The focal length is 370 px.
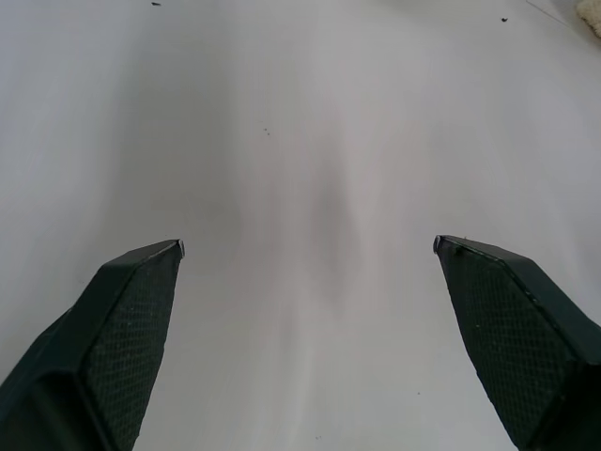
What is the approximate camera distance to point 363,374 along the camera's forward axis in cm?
13.8

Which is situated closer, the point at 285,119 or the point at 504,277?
the point at 504,277

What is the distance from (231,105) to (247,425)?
0.14 m

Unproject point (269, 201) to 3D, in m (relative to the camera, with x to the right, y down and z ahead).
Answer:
(-0.012, -0.011, 0.167)

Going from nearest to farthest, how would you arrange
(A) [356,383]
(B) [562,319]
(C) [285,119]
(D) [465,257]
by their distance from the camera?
1. (B) [562,319]
2. (D) [465,257]
3. (A) [356,383]
4. (C) [285,119]

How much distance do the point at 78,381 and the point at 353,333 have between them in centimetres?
10.8

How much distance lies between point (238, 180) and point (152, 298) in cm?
9.6

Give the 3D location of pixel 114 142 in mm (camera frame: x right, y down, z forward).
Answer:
(-81, -37, 164)

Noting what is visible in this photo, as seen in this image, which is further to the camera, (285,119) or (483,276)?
(285,119)

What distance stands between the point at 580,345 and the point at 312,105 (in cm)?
16.5

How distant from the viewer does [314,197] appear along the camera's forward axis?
172 mm

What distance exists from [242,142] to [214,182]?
0.03 m

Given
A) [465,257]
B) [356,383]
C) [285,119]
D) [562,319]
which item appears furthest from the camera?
[285,119]

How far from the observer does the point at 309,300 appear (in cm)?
15.0

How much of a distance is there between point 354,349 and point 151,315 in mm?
88

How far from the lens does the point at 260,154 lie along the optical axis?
0.582 ft

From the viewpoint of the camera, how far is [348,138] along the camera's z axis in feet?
0.62

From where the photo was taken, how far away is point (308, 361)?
0.14 metres

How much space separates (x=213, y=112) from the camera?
18.3cm

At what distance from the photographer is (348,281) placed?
0.16m

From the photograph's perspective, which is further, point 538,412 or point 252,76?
point 252,76

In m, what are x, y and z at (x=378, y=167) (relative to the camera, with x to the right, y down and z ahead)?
(0.042, -0.029, 0.185)

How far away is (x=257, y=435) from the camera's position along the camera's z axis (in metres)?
0.12
